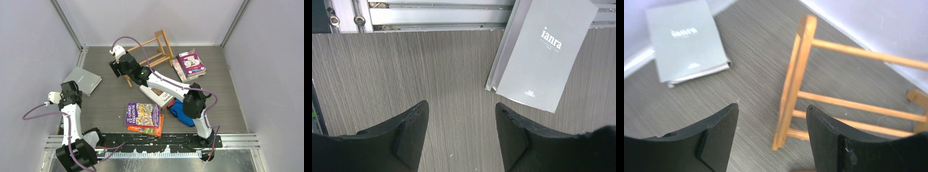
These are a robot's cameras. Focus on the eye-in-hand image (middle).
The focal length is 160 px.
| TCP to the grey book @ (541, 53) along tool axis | 0.135 metres |
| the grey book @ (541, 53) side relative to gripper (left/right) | right |
